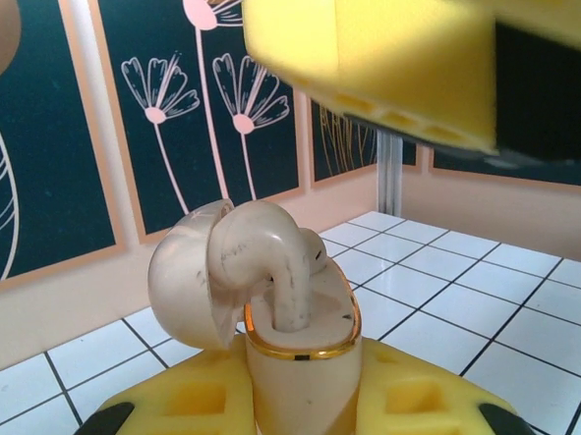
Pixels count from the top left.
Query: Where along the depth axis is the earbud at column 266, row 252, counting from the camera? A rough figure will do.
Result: 3 in
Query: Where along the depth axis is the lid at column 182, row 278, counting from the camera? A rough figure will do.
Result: 3 in
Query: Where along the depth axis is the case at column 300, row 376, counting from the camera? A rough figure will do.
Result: 3 in
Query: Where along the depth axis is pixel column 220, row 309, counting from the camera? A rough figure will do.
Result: 3 in
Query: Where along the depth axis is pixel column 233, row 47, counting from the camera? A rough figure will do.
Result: 24 in
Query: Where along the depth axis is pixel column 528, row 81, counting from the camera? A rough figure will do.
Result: 3 in
